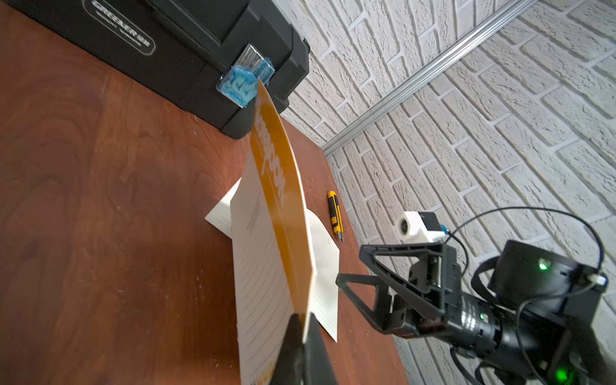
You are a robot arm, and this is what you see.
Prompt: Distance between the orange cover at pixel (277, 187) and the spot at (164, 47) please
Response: Just about 9.4 in.

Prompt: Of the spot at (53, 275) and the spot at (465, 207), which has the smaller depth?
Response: Pretty sure it's the spot at (53, 275).

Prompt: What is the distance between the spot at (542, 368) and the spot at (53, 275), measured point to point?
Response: Just about 16.5 in.

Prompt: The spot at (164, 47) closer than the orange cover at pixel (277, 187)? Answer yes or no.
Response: no

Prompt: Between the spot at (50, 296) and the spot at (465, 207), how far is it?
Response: About 28.0 in apart.

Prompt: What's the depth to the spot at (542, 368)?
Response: About 8.1 in from the camera.

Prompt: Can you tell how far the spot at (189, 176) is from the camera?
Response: Its depth is about 10.9 in.

